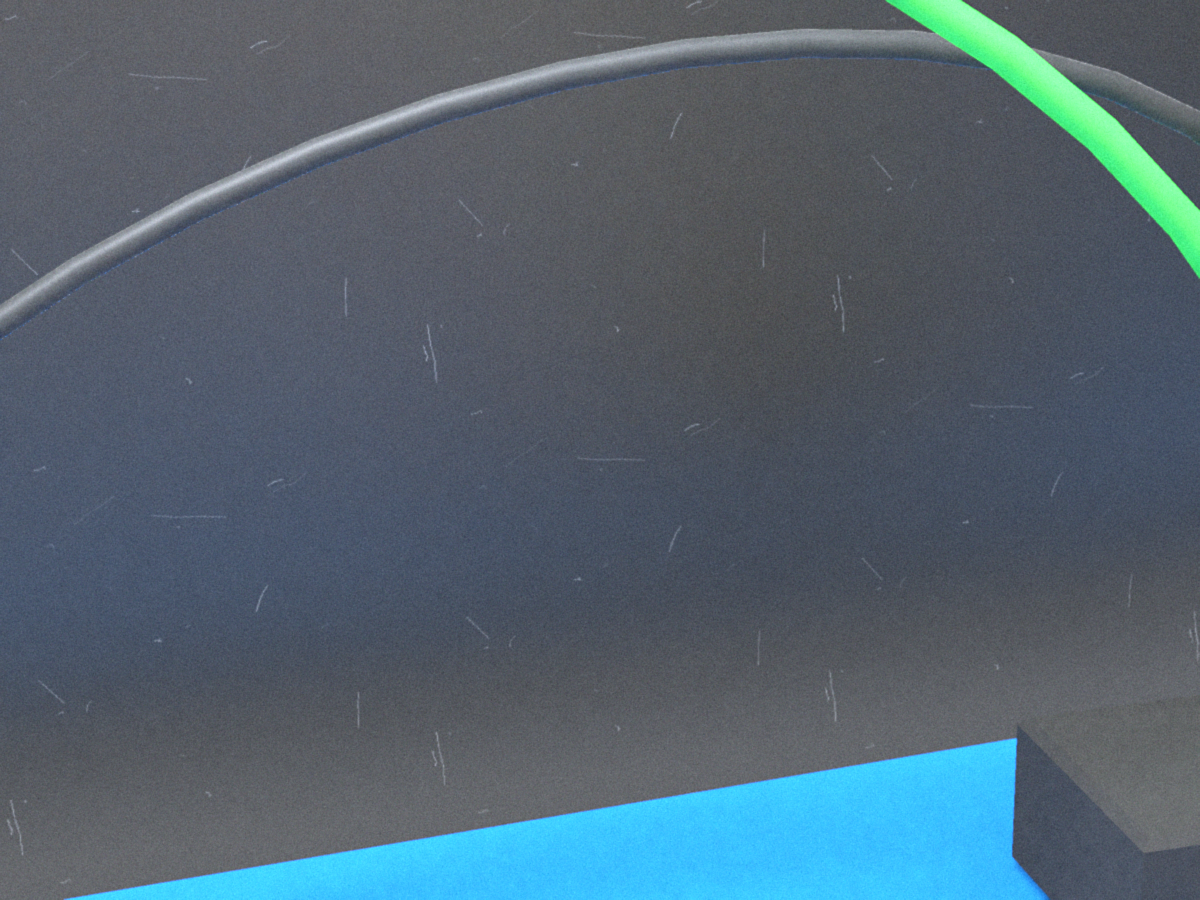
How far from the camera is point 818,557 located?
798 millimetres

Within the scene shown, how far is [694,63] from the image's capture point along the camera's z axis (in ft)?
1.98

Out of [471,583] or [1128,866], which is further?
[471,583]

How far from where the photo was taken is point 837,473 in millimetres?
792

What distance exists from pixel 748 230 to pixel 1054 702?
0.15 m

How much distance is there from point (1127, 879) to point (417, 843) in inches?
5.85

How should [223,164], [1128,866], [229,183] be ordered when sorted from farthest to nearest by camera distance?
[223,164]
[1128,866]
[229,183]

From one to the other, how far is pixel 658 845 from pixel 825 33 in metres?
0.19

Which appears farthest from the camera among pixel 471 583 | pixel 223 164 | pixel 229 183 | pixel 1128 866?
pixel 471 583

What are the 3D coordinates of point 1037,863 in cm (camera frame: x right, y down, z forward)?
(8.5, 8.1, 69.6)

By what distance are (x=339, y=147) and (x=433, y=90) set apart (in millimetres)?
135

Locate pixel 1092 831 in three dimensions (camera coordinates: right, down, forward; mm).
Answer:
(92, 71, 668)

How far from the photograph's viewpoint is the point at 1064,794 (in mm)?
679

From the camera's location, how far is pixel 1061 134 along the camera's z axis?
0.78m

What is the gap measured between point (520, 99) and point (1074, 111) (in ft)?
0.30

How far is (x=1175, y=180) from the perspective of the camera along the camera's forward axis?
31.42 inches

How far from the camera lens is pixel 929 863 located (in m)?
0.71

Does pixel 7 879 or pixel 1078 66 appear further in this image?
pixel 7 879

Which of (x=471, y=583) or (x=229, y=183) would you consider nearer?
(x=229, y=183)

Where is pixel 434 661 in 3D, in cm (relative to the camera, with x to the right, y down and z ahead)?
(-3.6, 4.6, 77.2)

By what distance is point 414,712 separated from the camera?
0.77 meters

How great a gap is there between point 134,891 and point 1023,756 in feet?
0.58

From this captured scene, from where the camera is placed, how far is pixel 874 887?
70.0 centimetres
